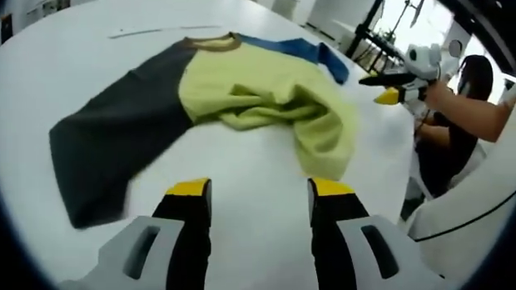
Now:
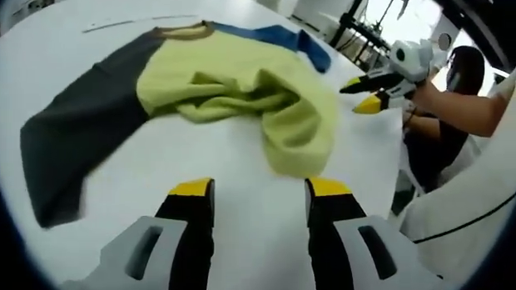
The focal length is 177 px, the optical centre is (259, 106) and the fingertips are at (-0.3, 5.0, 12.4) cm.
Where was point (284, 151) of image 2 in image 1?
[315, 156]
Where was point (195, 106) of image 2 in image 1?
[236, 115]
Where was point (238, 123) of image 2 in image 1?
[274, 131]
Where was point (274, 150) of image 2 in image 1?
[306, 155]
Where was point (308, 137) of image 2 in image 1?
[333, 143]
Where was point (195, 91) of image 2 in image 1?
[234, 101]
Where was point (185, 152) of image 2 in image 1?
[229, 156]
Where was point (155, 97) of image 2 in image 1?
[199, 106]
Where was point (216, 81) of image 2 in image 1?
[253, 93]
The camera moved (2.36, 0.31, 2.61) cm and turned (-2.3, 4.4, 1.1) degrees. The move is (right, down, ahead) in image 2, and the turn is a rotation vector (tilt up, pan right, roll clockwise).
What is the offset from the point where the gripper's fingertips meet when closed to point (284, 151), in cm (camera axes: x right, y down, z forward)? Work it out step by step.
In image 1: (315, 156)
Lens distortion: too large to triangulate
Depth by eye ≈ 15.6 cm
Right of the camera = (x - centre x) · depth / focal length = (284 - 259) · 15.6 / 177 = 2.2 cm
Down from the camera = (y - centre y) · depth / focal length = (151 - 106) · 15.6 / 177 = 4.0 cm
From the fingertips = (right, down, depth) - fingertips = (2.2, 4.0, 15.6) - (-0.3, 5.0, 12.4) = (2.5, -1.0, 3.2) cm
Between the fingers? no
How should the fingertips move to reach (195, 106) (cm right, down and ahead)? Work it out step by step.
In image 1: (236, 115)
Lens distortion: too large to triangulate
Depth by eye ≈ 18.0 cm
Right of the camera ≈ -6.7 cm
Down from the camera ≈ -0.1 cm
From the fingertips = (right, down, depth) - fingertips = (-6.7, -0.1, 18.0) - (-0.3, 5.0, 12.4) = (-6.4, -5.1, 5.6) cm
Between the fingers? no
